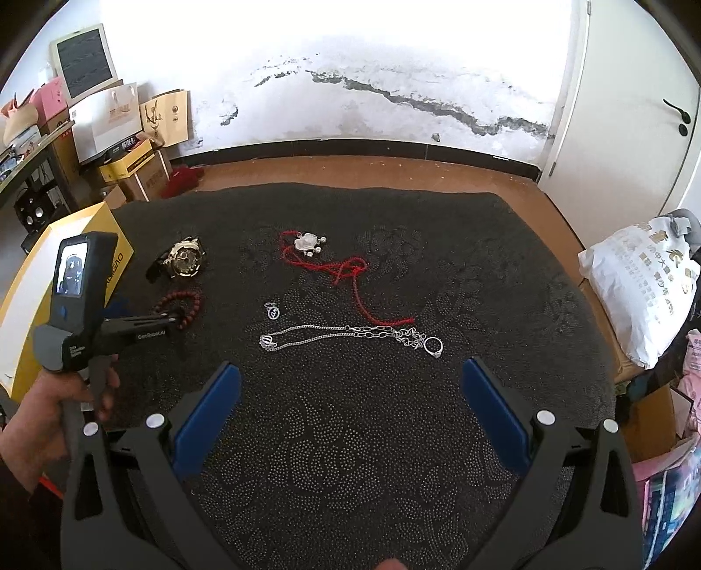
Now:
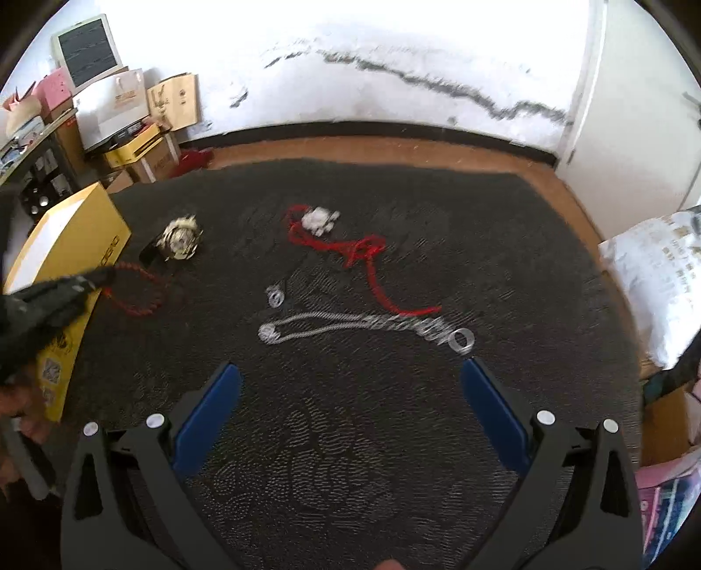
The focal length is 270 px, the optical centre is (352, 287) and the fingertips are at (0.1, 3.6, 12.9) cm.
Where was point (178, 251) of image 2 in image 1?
[183, 270]
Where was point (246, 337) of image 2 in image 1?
[247, 346]
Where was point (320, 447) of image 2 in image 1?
[314, 438]
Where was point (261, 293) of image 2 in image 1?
[260, 307]
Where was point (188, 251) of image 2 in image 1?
[191, 270]
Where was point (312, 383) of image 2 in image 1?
[306, 384]
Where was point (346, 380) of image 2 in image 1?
[336, 381]
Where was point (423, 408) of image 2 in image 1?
[403, 404]
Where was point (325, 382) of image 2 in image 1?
[317, 383]
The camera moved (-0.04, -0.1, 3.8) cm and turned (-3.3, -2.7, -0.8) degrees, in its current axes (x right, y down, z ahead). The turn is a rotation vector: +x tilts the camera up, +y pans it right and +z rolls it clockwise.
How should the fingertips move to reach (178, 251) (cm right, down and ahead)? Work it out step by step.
Match in image 1: (183, 270)
Lens distortion: large, but it mostly cancels out here
With the camera's turn undone = (183, 270) rotated by (3.3, 2.7, 0.8) degrees = (200, 253)
Disparity in x = 200 - 178 = 22 px
Pixels from centre = 200 - 352 = -152 px
Depth = (focal length × move right - pixels from centre × move ahead) / disparity = (270 × (-0.04) - (-152) × 3.8) / 22 = (-10.8 - (-577.6)) / 22 = 566.8 / 22 = 25.8 cm
Right of the camera ≈ -19.7 cm
Down from the camera ≈ -4.1 cm
From the fingertips = (right, down, depth) - fingertips = (-19.7, -4.1, 25.8) - (0.1, 3.6, 12.9) = (-19.8, -7.7, 12.9) cm
Is that point where the fingertips would close? no
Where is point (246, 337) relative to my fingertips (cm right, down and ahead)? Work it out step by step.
Match in image 1: (247, 346)
Lens distortion: too large to triangulate
Depth by eye ≈ 21.6 cm
Right of the camera ≈ -9.1 cm
Down from the camera ≈ 4.3 cm
From the fingertips = (right, down, depth) - fingertips = (-9.1, 4.3, 21.6) - (0.1, 3.6, 12.9) = (-9.2, 0.7, 8.7) cm
Is that point where the fingertips would close? no
